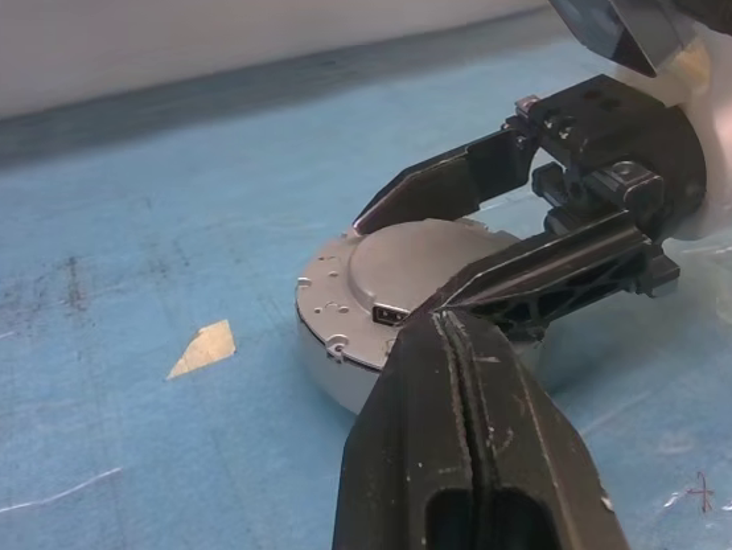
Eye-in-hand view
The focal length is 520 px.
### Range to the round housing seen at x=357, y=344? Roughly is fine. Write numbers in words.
One hundred sixty-two millimetres

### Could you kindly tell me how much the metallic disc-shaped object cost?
I'm sorry, but I can't tell its price from a photo.

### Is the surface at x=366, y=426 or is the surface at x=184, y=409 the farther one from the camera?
The surface at x=184, y=409

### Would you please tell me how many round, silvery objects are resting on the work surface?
Just one.

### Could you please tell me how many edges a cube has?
Twelve edges.

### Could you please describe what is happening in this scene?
A black two-fingered gripper on a robot arm is reaching around a round, silvery object with a raised centre. The object rests on a worn blue surface, with a tan scrap lying nearby. Another dark gripper, probably the one carrying the camera, extends up from the bottom of the view.

